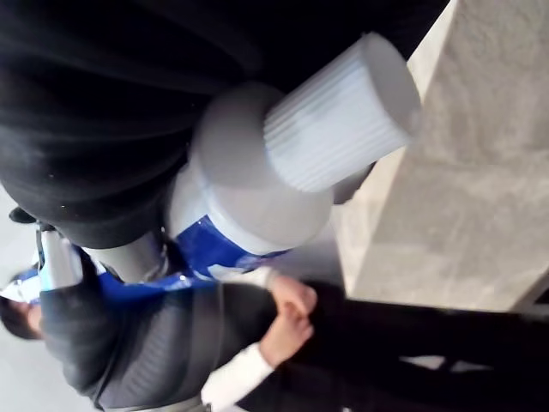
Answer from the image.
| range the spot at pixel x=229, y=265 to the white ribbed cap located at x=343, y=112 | 2.5 in |
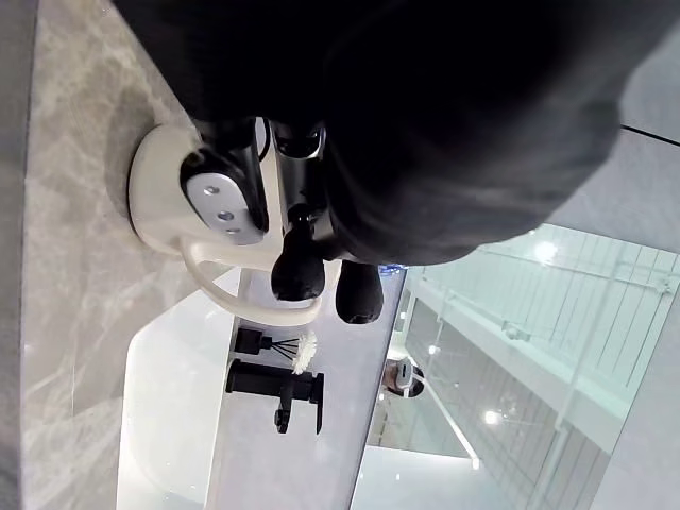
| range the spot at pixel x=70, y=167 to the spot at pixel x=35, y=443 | 4.6 in |
